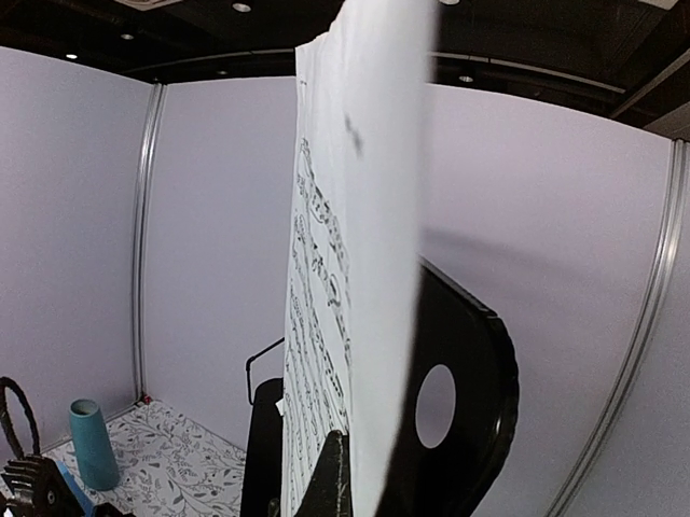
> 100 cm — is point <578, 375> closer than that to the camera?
Yes.
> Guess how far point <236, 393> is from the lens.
86.0 cm.
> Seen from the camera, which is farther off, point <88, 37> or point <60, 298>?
Point <88, 37>.
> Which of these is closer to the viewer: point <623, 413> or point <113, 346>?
Point <623, 413>.
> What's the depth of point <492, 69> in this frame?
296.5 cm.
